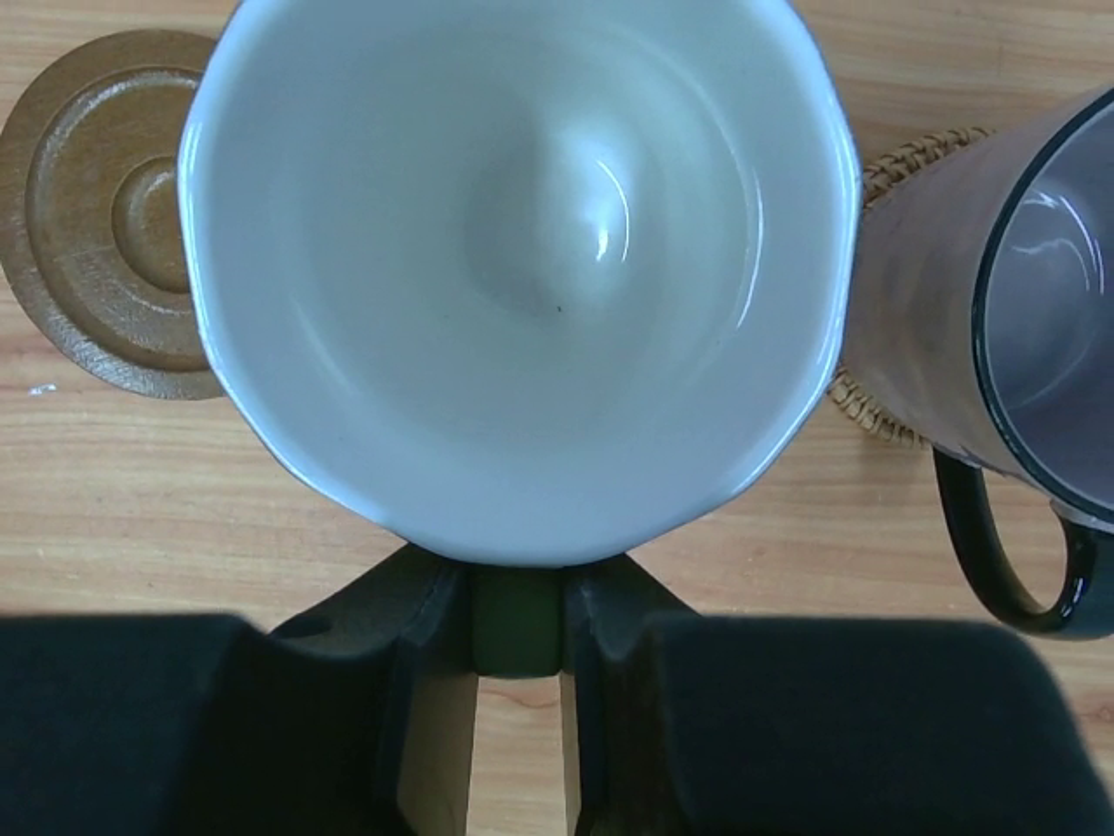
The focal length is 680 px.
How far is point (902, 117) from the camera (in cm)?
20.6
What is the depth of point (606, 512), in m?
0.091
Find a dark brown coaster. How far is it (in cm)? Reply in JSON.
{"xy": [91, 234], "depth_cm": 20.7}
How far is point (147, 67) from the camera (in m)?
0.197
